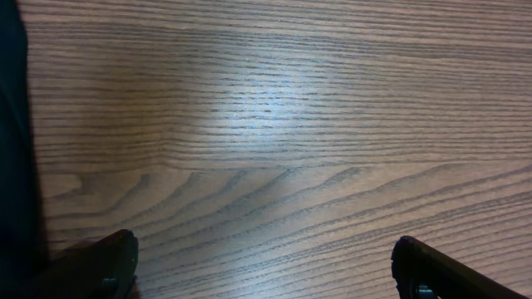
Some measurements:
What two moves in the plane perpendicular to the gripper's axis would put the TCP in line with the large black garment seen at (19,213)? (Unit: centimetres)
left: 13.5 centimetres, down: 2.4 centimetres
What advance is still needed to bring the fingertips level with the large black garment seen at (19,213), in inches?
1.8 inches
